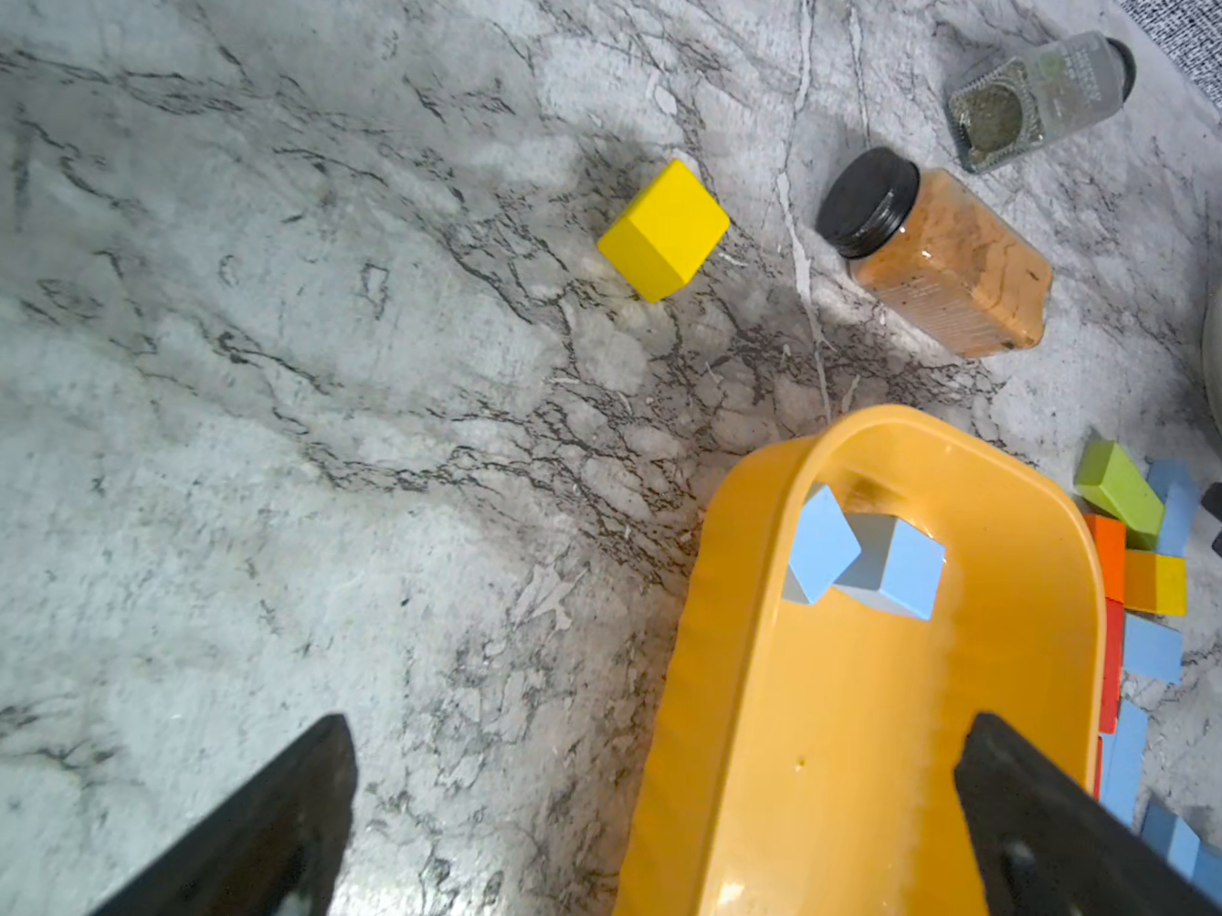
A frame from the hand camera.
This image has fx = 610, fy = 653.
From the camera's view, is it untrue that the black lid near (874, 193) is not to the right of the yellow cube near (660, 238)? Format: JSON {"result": "yes"}
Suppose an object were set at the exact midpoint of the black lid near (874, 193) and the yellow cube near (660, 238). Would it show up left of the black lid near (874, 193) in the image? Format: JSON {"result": "yes"}
